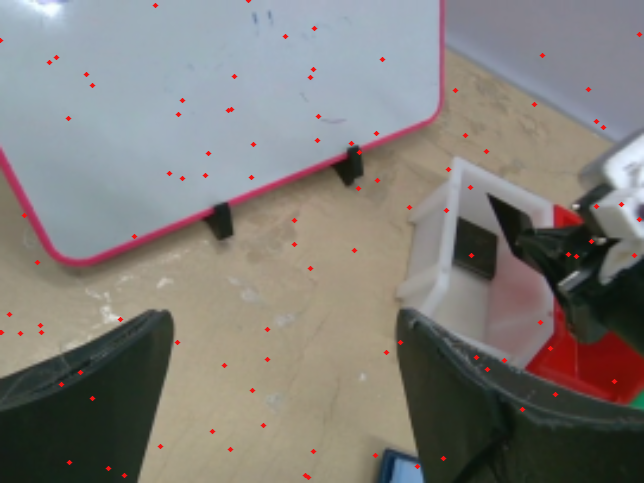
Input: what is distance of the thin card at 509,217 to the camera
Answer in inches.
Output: 15.9 in or so.
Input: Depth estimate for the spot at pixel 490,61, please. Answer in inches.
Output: It's about 25.8 in away.
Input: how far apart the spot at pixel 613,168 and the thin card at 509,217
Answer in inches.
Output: My estimate is 8.0 in.
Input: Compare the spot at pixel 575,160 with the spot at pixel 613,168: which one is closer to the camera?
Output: The spot at pixel 613,168 sits closer.
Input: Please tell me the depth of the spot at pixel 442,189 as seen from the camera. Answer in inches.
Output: About 16.7 in from the camera.
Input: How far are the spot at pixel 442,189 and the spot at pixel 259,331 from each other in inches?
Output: Roughly 8.6 in in a straight line.
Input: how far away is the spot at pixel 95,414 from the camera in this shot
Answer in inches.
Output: I'd say 3.6 in.
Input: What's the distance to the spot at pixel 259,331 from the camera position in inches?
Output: Maybe 14.5 in.
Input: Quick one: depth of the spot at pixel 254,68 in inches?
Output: The camera is 13.5 in from the spot at pixel 254,68.
